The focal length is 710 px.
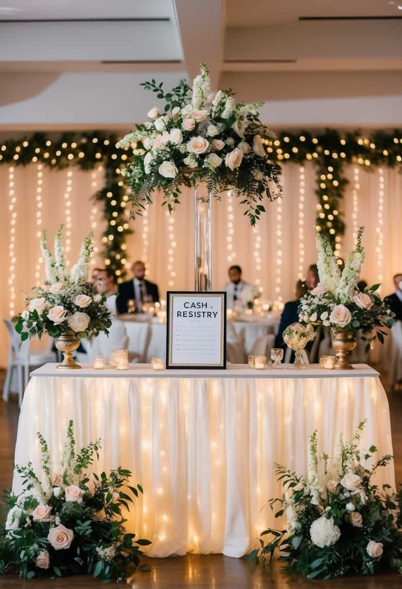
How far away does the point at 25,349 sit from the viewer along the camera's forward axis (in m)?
7.71

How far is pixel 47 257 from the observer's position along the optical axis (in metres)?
3.99

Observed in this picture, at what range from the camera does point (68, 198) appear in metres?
10.6

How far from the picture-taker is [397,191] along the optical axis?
1073 centimetres

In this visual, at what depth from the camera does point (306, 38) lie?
25.4ft

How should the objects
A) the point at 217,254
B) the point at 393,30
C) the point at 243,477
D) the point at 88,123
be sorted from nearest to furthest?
the point at 243,477 → the point at 393,30 → the point at 88,123 → the point at 217,254

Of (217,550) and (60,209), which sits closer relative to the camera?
(217,550)

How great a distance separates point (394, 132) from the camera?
10.4 meters

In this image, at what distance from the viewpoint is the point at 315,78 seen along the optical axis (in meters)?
8.92

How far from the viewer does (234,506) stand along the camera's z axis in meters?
3.76

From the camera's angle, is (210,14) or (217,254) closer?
(210,14)

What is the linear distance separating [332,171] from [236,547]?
7532mm

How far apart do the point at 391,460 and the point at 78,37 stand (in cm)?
598

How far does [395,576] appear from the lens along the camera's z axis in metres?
3.51

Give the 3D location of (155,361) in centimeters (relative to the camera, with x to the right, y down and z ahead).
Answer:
(-25, 37, 391)

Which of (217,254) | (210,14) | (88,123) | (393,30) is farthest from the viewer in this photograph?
(217,254)

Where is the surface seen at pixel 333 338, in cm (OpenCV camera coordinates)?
(76, 25, 405)

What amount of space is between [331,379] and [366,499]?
64cm

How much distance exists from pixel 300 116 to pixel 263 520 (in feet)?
20.5

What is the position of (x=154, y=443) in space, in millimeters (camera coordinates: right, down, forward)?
(-248, 797, 3787)

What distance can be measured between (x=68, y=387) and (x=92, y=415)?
203mm

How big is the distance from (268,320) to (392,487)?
4.15 metres
